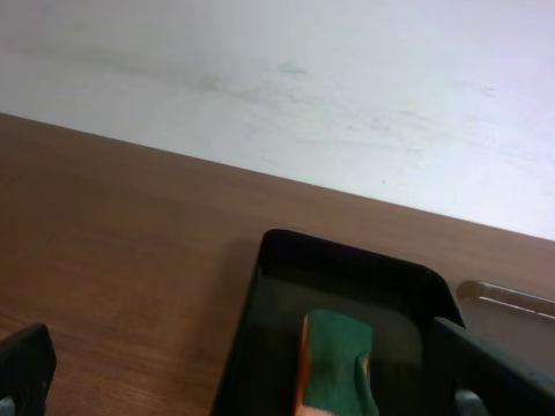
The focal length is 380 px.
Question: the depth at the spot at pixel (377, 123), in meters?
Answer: 0.588

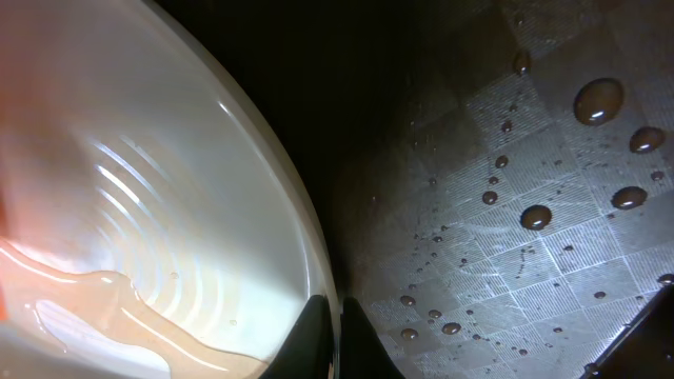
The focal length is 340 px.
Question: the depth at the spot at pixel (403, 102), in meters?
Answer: 0.071

